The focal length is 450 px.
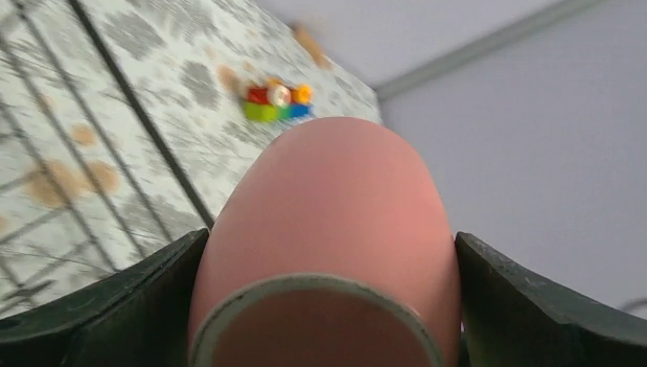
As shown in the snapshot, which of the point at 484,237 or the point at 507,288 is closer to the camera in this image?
the point at 507,288

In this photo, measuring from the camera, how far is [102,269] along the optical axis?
0.360 m

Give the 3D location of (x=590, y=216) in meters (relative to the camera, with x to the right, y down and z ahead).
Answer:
(0.484, 0.061, 0.794)

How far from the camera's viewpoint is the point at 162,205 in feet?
1.415

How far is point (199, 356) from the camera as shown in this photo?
3.85 inches

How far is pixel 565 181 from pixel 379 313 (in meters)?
0.858

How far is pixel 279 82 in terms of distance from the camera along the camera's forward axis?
0.637 metres

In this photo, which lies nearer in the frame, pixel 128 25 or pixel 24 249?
pixel 24 249

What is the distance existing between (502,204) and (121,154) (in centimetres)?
71.8

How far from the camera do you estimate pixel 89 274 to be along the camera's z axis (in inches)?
13.79

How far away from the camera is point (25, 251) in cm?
31.8

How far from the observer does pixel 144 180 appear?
42.4 cm

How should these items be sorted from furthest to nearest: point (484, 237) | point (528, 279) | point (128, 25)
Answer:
1. point (484, 237)
2. point (128, 25)
3. point (528, 279)

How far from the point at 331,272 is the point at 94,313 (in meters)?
0.044

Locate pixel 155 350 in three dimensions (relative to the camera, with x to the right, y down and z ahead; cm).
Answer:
(-3.8, 3.8, 10.2)

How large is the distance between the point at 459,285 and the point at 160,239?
35.1 cm

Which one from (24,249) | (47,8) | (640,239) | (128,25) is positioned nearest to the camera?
(24,249)

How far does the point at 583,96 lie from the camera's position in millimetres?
832

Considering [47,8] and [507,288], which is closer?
[507,288]

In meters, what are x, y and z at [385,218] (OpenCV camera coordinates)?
(0.015, 0.009, 0.111)

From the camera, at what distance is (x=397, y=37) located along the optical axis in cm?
89.0

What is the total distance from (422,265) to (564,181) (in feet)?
2.756
